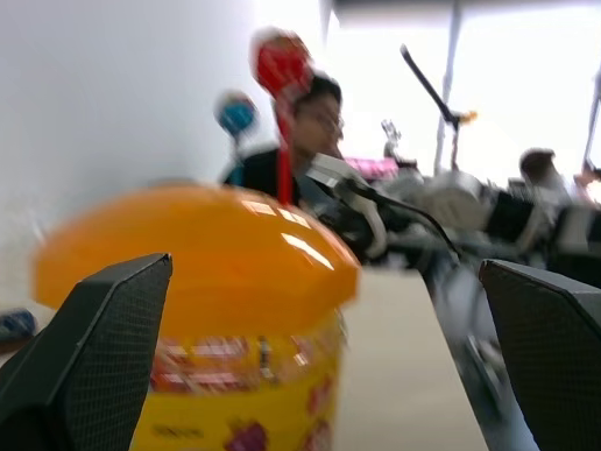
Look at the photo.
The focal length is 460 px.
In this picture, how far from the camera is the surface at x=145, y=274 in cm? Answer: 8.6 cm
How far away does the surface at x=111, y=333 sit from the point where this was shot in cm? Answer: 6.9 cm
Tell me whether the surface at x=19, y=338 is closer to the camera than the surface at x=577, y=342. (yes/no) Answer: No
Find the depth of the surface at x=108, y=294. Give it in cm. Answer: 7.1 cm
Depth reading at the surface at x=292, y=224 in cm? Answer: 18.9 cm
